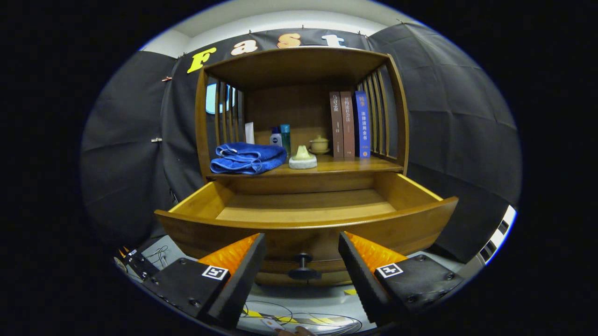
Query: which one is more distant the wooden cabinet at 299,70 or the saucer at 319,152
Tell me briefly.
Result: I'd go with the saucer.
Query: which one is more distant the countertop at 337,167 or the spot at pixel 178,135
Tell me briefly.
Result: I'd go with the spot at pixel 178,135.
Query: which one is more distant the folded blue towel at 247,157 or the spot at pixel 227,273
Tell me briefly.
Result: I'd go with the folded blue towel at 247,157.
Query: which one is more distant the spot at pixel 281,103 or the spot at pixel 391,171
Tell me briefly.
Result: I'd go with the spot at pixel 281,103.
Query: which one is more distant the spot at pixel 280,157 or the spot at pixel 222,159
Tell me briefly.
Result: I'd go with the spot at pixel 280,157.
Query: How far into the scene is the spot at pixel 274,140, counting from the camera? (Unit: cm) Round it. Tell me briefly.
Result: About 62cm.
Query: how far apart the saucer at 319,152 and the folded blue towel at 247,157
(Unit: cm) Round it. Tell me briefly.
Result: approx 30cm
